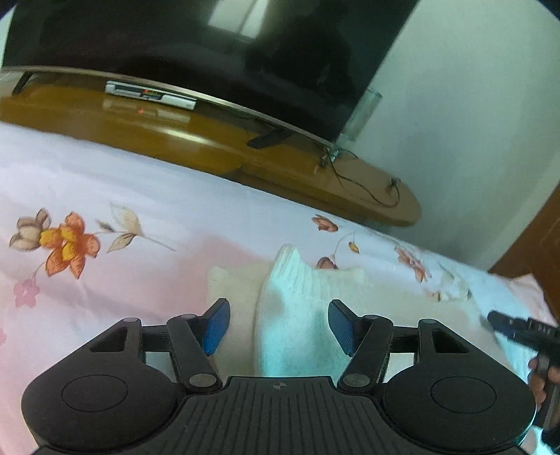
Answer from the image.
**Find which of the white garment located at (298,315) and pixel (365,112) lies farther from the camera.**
pixel (365,112)

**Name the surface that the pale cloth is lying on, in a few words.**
A bed with a patterned sheet

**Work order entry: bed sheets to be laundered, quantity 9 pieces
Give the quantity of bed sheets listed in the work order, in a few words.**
9 pieces

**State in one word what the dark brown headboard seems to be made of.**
Wood

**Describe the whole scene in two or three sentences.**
A pale piece of fabric, possibly a garment, lies on a bed covered with a light sheet printed with brownish patterns. A dark brown headboard stands behind it against a plain wall. Black gripper parts are visible along the bottom edge of the photo.

